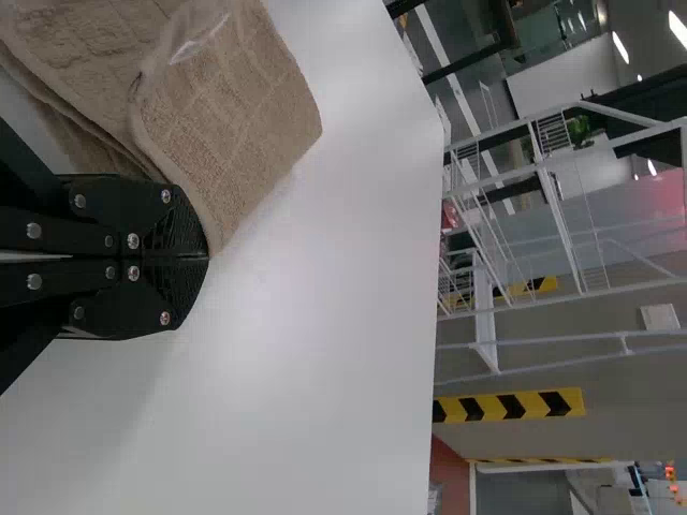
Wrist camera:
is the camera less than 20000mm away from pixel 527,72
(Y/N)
Y

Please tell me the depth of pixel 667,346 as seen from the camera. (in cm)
Approx. 165.5cm

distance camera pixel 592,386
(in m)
Approx. 1.794m

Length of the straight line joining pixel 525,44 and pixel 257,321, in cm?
Approx. 1166.4cm

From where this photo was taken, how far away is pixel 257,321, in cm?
Approx. 26.6cm

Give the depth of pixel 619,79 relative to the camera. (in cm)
Approx. 867.7cm

